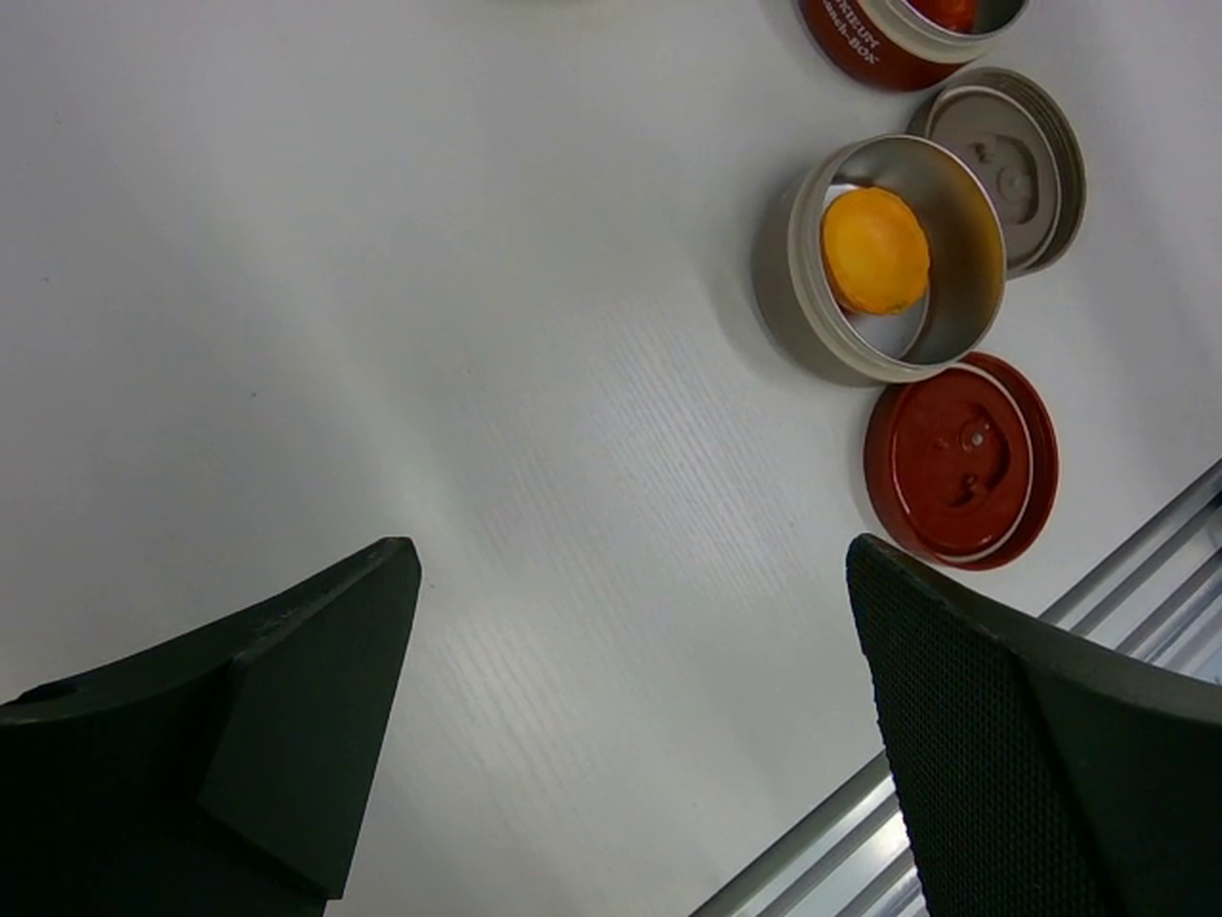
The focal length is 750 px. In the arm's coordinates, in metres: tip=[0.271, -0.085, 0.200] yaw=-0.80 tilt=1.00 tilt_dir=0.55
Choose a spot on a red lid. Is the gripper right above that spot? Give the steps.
Red lid: pixel (963, 459)
Going straight down, the gripper lands at: (495, 543)
Offset right in the picture ≈ 0.252 m
Offset up in the picture ≈ 0.044 m
Picture right, in the arm's axes = (cos(yaw), sin(yaw)) = (cos(-0.80), sin(-0.80)) = (0.697, -0.717)
Picture up, in the arm's axes = (-sin(yaw), cos(yaw)) = (0.717, 0.697)
Move = offset right · picture right + offset up · picture up = 0.252 · (0.697, -0.717) + 0.044 · (0.717, 0.697) = (0.207, -0.150) m
Target = tip + move = (0.271, -0.085) + (0.207, -0.150) = (0.478, -0.235) m
Length of the move = √(0.207² + (-0.150)²) = 0.256 m
Lined up (within 0.02 m)? 0.256 ≥ 0.02, so no
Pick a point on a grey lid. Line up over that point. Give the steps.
Grey lid: pixel (1011, 161)
Going straight down, the gripper lands at: (495, 543)
Offset right in the picture ≈ 0.294 m
Offset up in the picture ≈ 0.218 m
Picture right, in the arm's axes = (cos(yaw), sin(yaw)) = (cos(-0.80), sin(-0.80)) = (0.697, -0.717)
Picture up, in the arm's axes = (-sin(yaw), cos(yaw)) = (0.717, 0.697)
Move = offset right · picture right + offset up · picture up = 0.294 · (0.697, -0.717) + 0.218 · (0.717, 0.697) = (0.361, -0.059) m
Target = tip + move = (0.271, -0.085) + (0.361, -0.059) = (0.632, -0.144) m
Length of the move = √(0.361² + (-0.059)²) = 0.366 m
Lined up before the move (within 0.02 m)? 0.366 ≥ 0.02, so no
